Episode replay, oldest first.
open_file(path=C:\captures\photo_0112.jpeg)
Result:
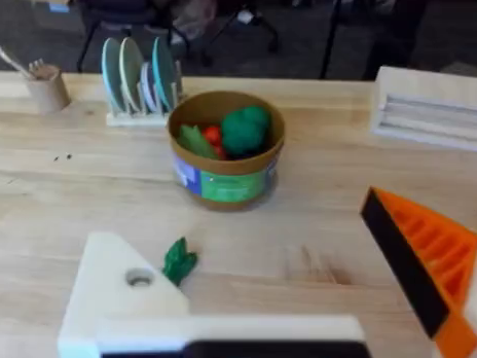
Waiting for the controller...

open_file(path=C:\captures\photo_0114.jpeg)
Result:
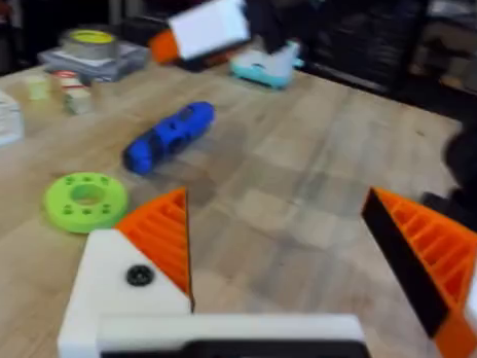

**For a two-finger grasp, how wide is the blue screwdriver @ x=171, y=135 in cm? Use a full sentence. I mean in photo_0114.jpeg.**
The blue screwdriver @ x=171, y=135 has a width of 5.1 cm.

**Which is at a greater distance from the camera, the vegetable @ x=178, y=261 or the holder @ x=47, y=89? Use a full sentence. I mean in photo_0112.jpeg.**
Looking at the vegetable @ x=178, y=261 and the holder @ x=47, y=89, the one further back is the holder.

